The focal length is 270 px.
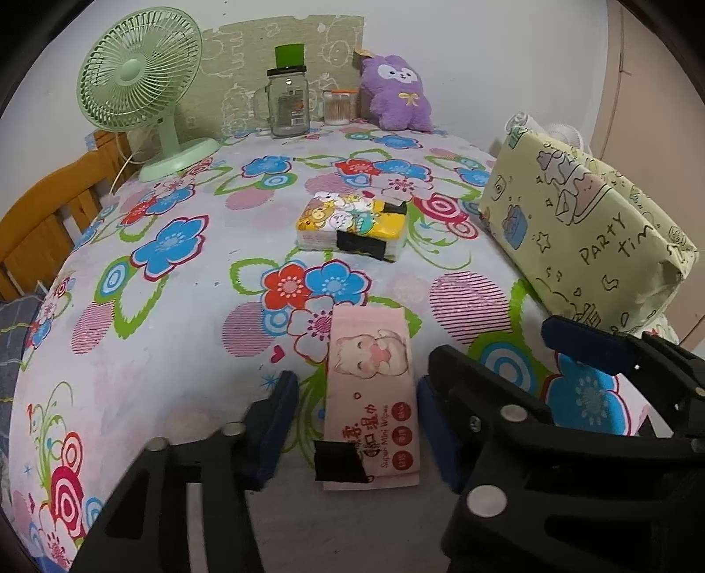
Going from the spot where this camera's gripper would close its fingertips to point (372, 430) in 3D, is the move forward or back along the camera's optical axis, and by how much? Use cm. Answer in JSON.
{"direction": "back", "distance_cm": 2.6}

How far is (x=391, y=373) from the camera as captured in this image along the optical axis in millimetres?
121

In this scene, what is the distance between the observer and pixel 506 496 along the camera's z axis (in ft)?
0.115

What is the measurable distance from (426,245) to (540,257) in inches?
3.41

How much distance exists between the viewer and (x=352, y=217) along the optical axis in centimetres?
17.6

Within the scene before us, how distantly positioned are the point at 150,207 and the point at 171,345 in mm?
248

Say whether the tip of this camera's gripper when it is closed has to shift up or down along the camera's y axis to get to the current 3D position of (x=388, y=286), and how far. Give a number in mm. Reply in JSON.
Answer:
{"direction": "up", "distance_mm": 49}

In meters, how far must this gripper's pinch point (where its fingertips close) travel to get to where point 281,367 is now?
0.038

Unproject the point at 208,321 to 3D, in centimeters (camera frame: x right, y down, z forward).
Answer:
(-9.1, 0.8, 15.0)

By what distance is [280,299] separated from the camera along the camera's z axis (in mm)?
162

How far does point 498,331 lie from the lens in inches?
5.84

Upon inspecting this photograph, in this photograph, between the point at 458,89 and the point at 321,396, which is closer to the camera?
the point at 321,396

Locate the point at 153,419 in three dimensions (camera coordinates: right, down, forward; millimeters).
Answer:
(-108, 60, 106)

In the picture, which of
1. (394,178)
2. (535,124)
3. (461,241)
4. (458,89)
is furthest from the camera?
(458,89)

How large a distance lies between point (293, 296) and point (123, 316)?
0.139m

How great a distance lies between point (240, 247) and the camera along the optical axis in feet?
0.642

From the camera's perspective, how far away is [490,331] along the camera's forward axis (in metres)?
0.149

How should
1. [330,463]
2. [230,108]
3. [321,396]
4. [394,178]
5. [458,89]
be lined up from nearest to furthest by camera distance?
[330,463] → [321,396] → [394,178] → [230,108] → [458,89]

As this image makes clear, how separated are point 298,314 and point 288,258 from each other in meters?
0.052

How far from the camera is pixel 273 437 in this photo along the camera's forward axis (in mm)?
78

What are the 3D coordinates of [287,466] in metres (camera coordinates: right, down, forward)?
(-0.030, 0.068, 0.101)

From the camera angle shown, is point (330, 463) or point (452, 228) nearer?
point (330, 463)

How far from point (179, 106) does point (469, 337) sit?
26.68 inches

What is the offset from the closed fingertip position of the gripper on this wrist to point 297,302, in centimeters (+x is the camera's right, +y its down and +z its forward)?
(-3.5, -3.8, 3.0)

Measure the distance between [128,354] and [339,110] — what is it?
0.556 metres

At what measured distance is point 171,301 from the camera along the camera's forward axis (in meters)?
0.159

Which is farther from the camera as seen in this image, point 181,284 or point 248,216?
point 248,216
